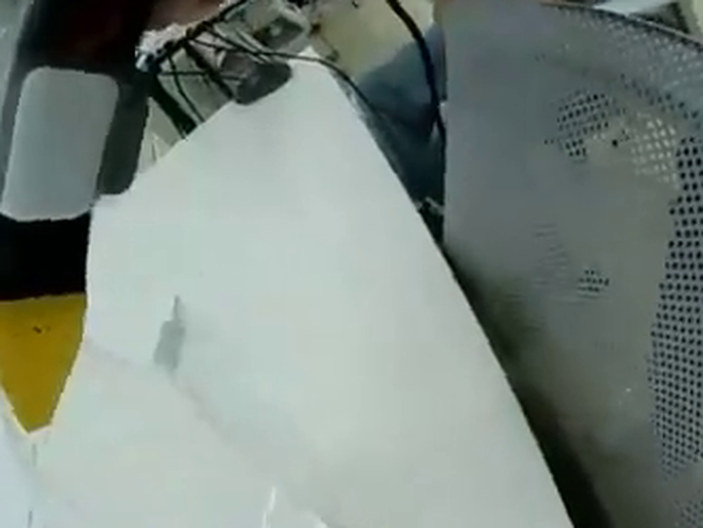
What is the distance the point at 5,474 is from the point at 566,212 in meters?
0.791

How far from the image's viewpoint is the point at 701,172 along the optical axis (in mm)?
122

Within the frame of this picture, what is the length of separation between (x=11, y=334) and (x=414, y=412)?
0.214 metres

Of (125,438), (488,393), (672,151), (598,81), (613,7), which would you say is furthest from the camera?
(613,7)

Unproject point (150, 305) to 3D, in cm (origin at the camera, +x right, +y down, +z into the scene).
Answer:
(-22.6, 4.0, 46.8)

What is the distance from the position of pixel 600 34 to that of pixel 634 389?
15.7 cm

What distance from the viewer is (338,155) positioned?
43.7 centimetres

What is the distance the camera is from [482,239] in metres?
0.264

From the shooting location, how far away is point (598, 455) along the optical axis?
0.189 m

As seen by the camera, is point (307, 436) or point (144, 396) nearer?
point (307, 436)

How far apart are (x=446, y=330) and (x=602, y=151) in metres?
0.146

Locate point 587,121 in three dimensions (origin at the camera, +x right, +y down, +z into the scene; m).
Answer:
(0.099, -0.065, 0.167)

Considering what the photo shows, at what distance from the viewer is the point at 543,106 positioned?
18.5 centimetres

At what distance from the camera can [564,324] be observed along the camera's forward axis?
0.213 meters

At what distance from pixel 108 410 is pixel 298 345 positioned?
255mm

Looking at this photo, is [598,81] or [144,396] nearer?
[598,81]

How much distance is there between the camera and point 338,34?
2688mm

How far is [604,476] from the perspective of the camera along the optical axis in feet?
0.599

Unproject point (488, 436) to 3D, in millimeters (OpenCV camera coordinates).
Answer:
(73, 90, 218)

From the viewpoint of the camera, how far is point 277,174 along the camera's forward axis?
18.78 inches

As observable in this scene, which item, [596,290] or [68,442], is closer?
[596,290]

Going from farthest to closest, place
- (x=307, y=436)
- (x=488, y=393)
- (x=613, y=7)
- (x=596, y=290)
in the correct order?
(x=613, y=7), (x=307, y=436), (x=488, y=393), (x=596, y=290)

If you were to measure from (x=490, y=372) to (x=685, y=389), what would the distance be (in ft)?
0.371
